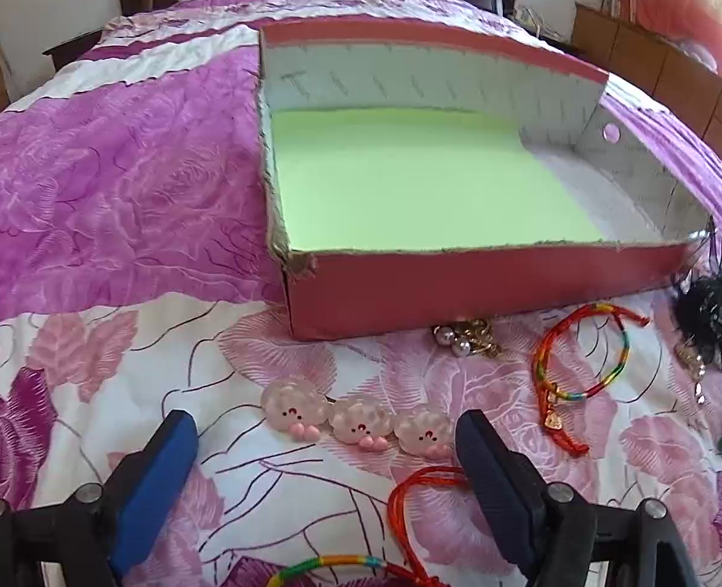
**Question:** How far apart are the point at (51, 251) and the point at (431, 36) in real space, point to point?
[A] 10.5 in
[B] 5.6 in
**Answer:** [A] 10.5 in

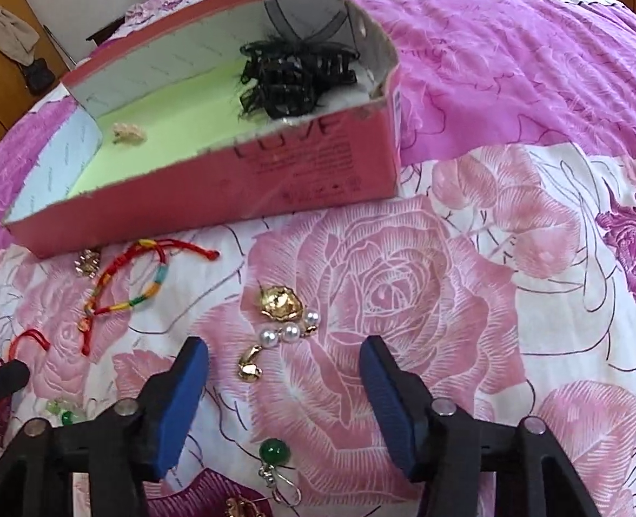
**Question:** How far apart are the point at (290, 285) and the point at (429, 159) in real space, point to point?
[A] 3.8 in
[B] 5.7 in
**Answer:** [A] 3.8 in

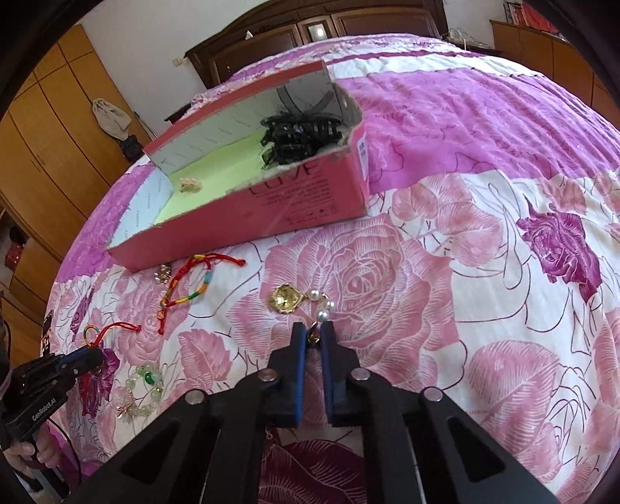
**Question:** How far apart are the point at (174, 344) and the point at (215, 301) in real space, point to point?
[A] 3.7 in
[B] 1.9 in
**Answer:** [B] 1.9 in

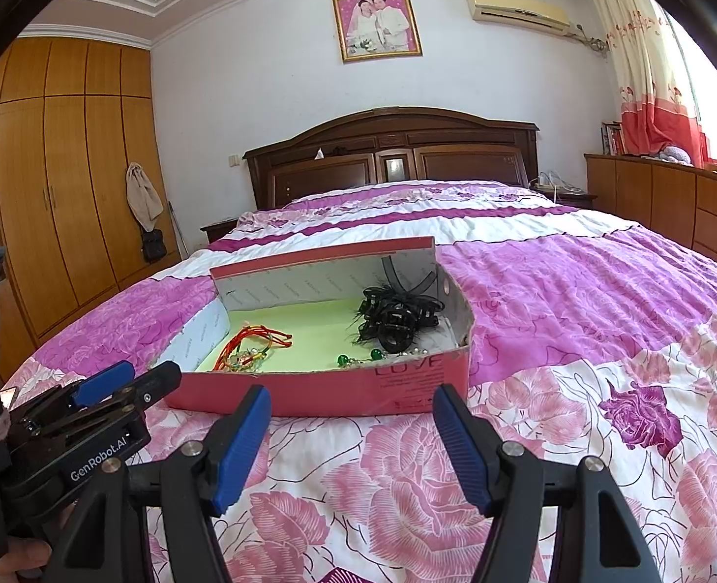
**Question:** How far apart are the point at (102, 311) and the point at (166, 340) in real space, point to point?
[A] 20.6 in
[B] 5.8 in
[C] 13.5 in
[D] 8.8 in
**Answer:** [C] 13.5 in

